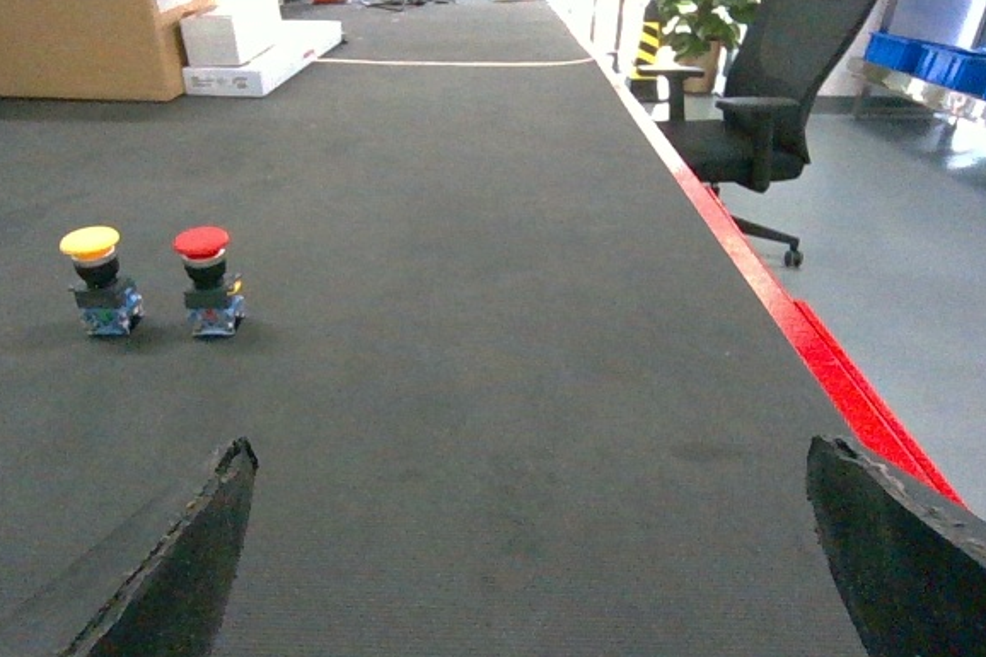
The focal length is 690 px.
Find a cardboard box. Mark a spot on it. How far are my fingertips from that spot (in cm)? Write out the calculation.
Where the fingertips would meet: at (528, 470), depth ≈ 10.1 cm
Cardboard box: at (224, 34), depth ≈ 110.5 cm
Ahead = object depth - fingertip depth = 110.5 - 10.1 = 100.4 cm
Right of the fingertips ≈ -40.2 cm
Down from the fingertips ≈ -47.6 cm
Straight-line distance = √(ahead² + right² + down²) = √(100.4² + (-40.2)² + (-47.6)²) = 118.2 cm
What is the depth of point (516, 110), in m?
1.084
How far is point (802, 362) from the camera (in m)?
0.502
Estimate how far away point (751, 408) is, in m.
0.454
